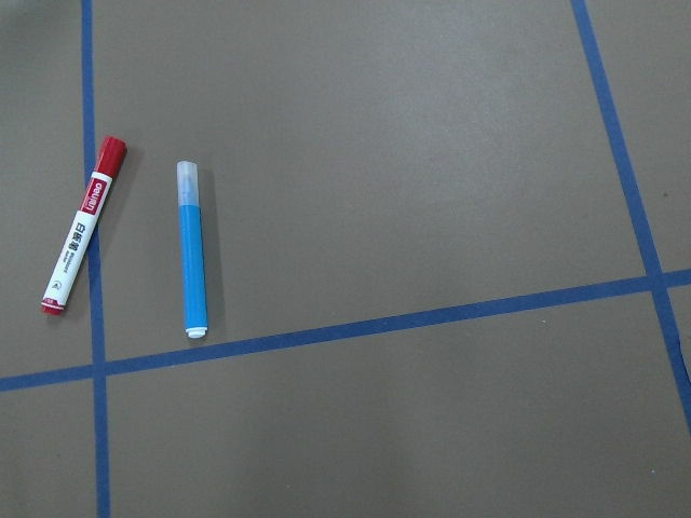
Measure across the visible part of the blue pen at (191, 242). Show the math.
Physical size ≈ 13.5 cm
Endpoints: (186, 161), (197, 337)
Size in pixels = √((197 − 186)² + (337 − 161)²) = 176 px
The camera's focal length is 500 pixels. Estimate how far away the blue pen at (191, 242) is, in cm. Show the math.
Depth = focal length × physical size / size in pixels = 500 × 13.5 / 176 = 38.4 cm
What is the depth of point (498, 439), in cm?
32.1
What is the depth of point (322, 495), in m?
0.33
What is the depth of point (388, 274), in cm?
35.3
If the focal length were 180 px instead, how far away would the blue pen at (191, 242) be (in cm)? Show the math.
Depth = focal length × physical size / size in pixels = 180 × 13.5 / 176 = 13.8 cm
